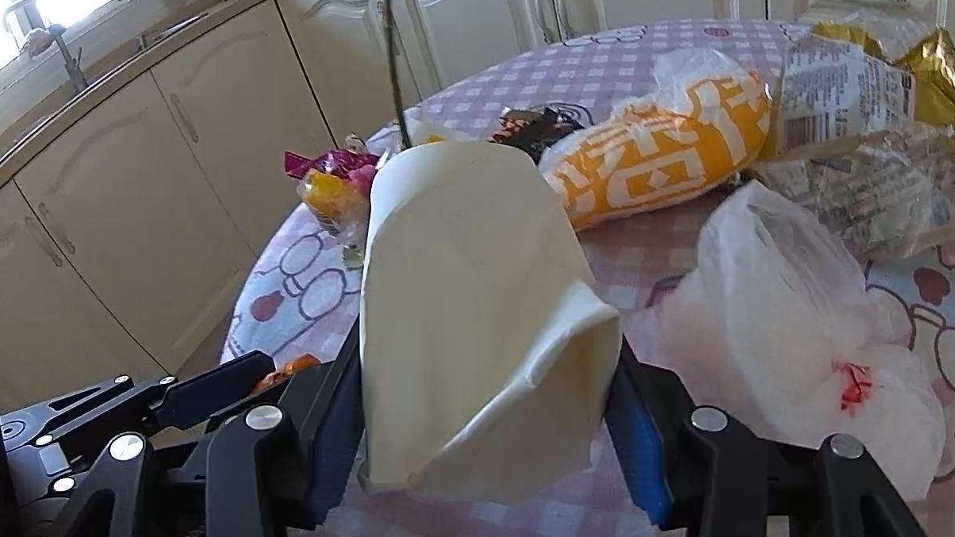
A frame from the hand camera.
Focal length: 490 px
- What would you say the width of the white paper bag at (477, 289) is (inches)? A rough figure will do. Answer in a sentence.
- A grasp on the white paper bag at (477, 289) requires a jaw opening of about 2 inches.
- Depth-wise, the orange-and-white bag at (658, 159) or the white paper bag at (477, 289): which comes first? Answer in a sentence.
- Of the orange-and-white bag at (658, 159) and the white paper bag at (477, 289), the camera is closer to the white paper bag.
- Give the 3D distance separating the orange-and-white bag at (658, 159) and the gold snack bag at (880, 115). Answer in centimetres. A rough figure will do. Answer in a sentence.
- The distance separating the orange-and-white bag at (658, 159) and the gold snack bag at (880, 115) is roughly 12 centimetres.
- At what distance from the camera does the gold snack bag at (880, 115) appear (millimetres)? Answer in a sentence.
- The camera is separated from the gold snack bag at (880, 115) by 170 millimetres.
